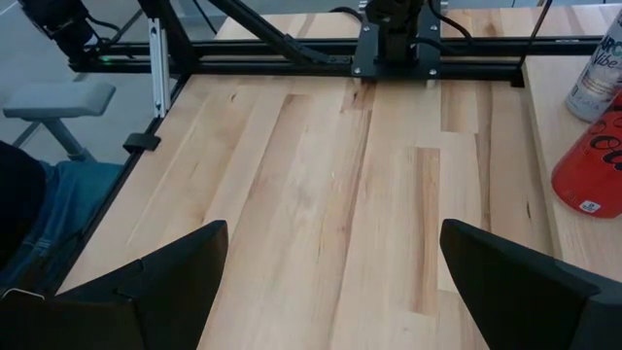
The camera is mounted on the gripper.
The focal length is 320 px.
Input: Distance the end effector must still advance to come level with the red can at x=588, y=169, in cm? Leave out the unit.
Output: 14.4
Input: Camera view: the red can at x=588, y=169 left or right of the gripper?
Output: right
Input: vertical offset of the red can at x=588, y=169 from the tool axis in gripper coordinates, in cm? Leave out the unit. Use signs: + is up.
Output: -2.8
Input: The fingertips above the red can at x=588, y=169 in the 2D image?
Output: no
